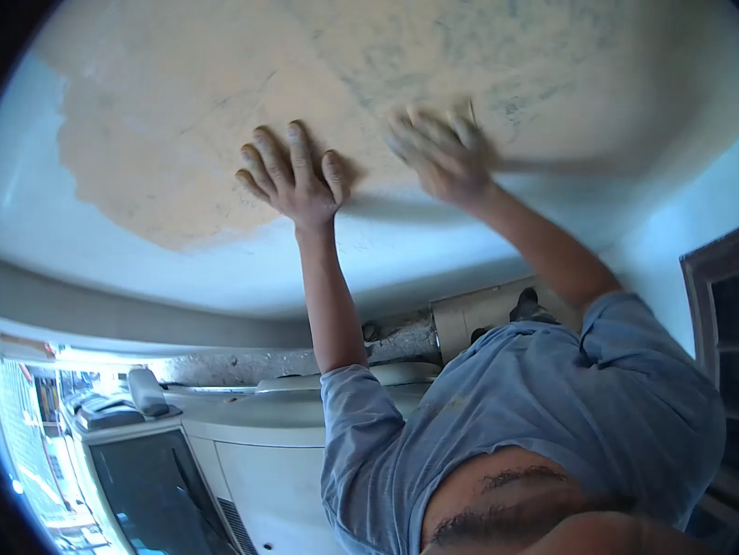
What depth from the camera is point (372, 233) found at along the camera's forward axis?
0.53 m

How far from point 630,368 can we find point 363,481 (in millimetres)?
276

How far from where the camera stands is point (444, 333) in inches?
57.53

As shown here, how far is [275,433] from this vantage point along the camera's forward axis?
778 mm

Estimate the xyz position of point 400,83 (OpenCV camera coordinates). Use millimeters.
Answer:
(23, -172, 207)

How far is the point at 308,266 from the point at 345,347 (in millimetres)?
128

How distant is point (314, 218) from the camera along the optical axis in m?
0.34

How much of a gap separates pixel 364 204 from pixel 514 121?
244mm

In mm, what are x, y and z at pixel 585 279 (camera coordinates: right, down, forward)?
(281, 3, 292)

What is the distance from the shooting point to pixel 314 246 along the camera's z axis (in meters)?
0.37

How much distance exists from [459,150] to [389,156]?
0.270 feet

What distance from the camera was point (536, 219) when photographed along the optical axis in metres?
0.32

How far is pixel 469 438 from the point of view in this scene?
222 millimetres

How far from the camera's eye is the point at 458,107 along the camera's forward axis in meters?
0.24

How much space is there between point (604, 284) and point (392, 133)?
330 mm

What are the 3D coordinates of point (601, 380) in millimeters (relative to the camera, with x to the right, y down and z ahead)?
(194, 89, 168)

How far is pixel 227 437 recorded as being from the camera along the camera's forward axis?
31.41 inches
